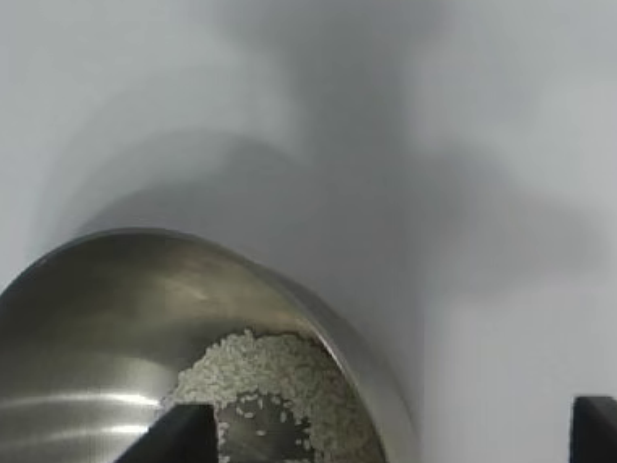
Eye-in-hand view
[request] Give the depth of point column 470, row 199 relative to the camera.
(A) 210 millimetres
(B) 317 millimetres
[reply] B
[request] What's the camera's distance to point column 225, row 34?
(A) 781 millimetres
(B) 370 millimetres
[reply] B
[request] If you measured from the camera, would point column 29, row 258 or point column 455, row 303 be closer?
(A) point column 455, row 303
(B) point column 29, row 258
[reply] A
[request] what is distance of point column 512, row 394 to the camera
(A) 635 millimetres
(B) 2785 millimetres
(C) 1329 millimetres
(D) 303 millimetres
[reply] D
